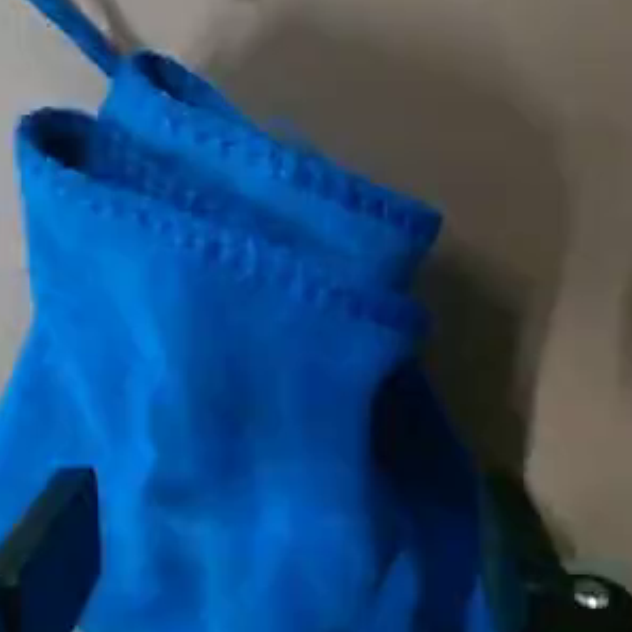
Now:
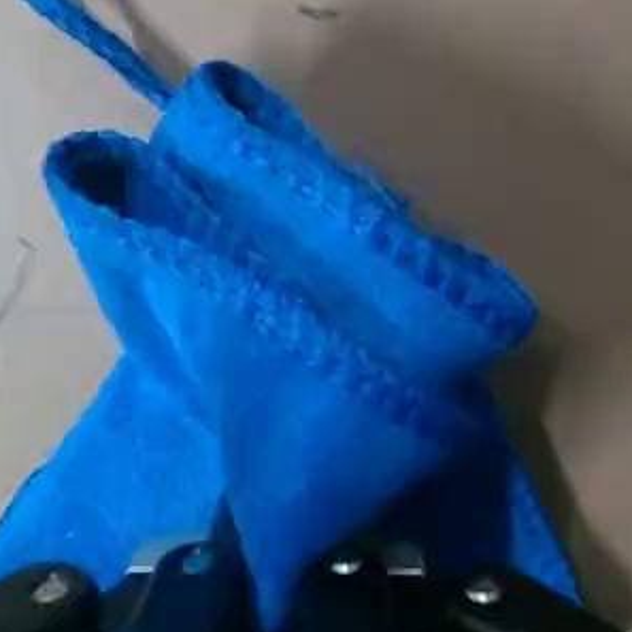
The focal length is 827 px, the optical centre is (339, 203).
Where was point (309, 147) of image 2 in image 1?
[231, 116]
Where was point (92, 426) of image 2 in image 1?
[46, 369]
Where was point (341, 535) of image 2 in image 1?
on the gripper
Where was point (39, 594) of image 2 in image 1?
on the gripper
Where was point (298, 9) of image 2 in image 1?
out of view
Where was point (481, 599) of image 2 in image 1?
on the gripper
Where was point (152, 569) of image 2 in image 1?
on the gripper
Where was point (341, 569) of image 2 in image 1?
on the gripper
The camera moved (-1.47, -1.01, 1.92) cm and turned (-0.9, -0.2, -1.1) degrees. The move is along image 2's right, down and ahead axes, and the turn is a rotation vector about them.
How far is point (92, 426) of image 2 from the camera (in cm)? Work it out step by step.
In image 1: (46, 369)
Lens distortion: small
Without the rotation = (46, 369) rotated by (0.9, 0.2, 1.1) degrees = (47, 350)
Disparity in y = 350 - 426 = -76 px
Pixels from centre = 350 - 203 = 147 px
Depth = (focal length · move down - pixels from centre · move ahead) / disparity = (827 · (-1.01) - 147 · 1.92) / (-76) = (-835.27 - 282.24) / (-76) = -1117.51 / (-76) = 14.7 cm
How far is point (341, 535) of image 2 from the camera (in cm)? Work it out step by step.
In image 1: it moves with the camera, so can't triangulate
Estimated depth ≈ 11.7 cm
